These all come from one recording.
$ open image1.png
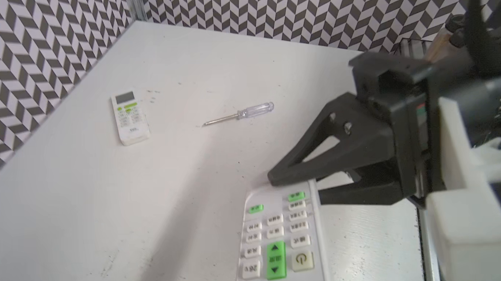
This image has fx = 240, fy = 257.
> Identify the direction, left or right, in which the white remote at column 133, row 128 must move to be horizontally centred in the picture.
Right.
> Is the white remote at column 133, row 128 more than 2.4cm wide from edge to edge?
Yes.
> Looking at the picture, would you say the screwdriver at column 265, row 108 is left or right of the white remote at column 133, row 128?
Right.
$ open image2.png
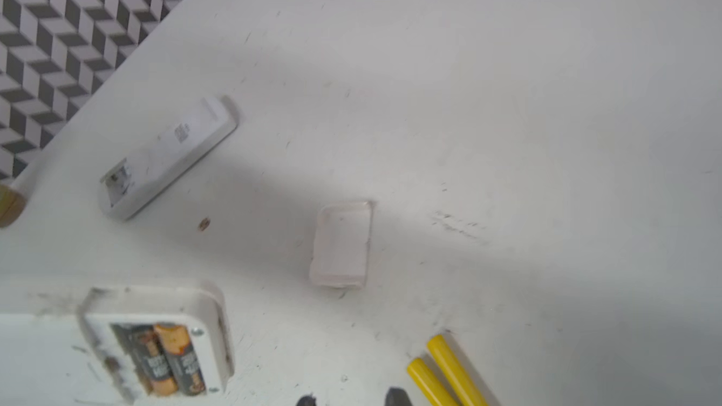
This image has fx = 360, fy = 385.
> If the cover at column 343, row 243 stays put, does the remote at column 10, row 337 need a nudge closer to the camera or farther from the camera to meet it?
Farther.
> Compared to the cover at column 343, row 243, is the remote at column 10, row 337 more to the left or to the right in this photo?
Left.
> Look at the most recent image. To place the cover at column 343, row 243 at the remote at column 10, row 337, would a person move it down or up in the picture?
Down.
